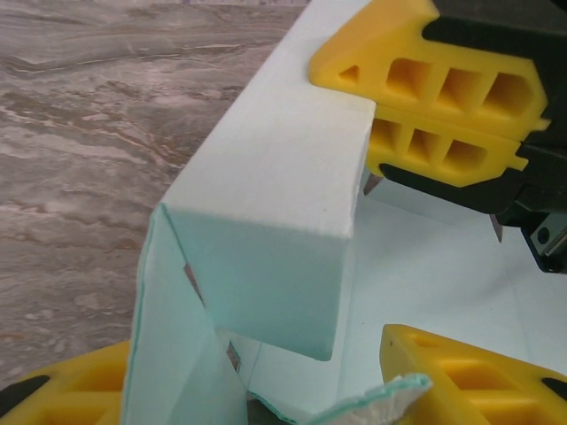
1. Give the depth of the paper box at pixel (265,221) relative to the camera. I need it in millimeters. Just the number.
66
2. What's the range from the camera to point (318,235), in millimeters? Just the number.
64
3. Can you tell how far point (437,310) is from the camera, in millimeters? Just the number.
195
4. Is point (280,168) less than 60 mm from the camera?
No.
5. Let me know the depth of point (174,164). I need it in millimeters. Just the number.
229
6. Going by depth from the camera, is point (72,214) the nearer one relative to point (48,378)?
No.
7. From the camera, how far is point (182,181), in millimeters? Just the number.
73
